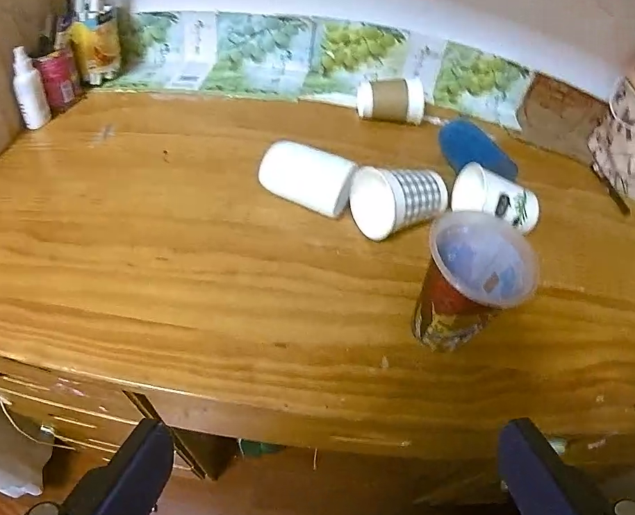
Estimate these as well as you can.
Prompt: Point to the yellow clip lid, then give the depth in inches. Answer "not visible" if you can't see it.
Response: not visible

Prompt: I'd like the distance from the camera to the surface at x=94, y=70. Tell me briefly.
Response: Looks like 22.3 inches.

